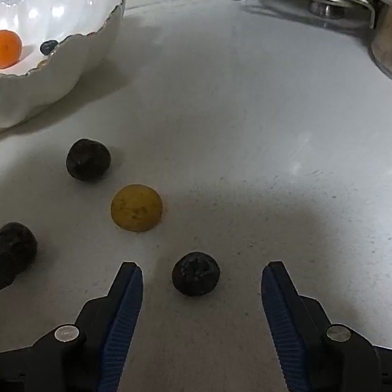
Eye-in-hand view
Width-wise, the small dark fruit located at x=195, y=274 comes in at 2.1 centimeters.
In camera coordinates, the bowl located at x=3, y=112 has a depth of 20.8 centimeters.
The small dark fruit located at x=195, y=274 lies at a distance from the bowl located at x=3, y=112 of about 17.9 centimeters.
